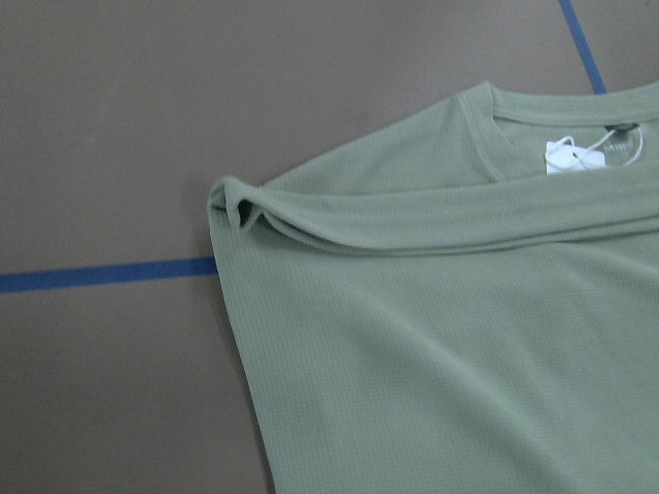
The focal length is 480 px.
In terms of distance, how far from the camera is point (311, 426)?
0.765 feet

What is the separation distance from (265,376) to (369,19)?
0.241 m

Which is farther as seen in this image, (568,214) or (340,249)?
(568,214)

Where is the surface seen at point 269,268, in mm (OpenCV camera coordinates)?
(-32, 10, 253)

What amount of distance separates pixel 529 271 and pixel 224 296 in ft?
0.567

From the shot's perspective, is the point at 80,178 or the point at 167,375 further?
the point at 80,178

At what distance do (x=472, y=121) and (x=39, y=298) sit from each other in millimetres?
265

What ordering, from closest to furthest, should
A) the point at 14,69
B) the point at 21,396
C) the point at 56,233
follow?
the point at 21,396, the point at 56,233, the point at 14,69

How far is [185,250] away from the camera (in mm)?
251

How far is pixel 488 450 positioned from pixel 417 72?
0.754 feet

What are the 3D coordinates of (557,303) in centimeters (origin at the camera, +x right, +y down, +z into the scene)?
(13.0, 3.1, 27.4)

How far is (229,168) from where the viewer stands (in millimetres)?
271

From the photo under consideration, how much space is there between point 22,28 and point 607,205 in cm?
36.9

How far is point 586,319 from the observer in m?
0.274

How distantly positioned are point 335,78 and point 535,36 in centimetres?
15.5

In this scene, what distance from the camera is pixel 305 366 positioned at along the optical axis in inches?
9.48

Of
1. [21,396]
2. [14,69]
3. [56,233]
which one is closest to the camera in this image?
[21,396]

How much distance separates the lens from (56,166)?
0.256 meters

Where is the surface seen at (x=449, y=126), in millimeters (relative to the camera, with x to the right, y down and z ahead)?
(75, -78, 301)

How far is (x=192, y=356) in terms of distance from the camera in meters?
0.236

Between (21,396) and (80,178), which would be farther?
(80,178)

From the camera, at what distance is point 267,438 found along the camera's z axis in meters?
0.230

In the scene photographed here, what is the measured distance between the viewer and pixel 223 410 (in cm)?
23.0
